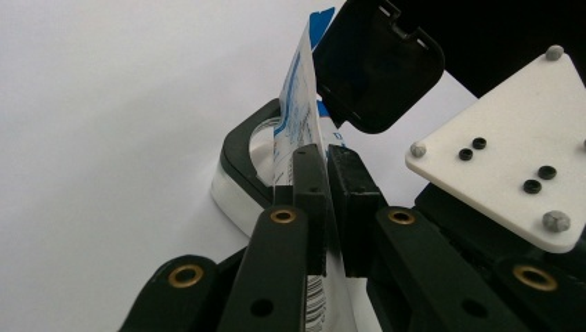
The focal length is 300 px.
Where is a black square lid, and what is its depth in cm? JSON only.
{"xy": [377, 61], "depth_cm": 18.9}
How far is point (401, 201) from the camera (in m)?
0.318
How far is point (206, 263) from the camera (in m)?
0.063
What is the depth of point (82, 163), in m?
0.227
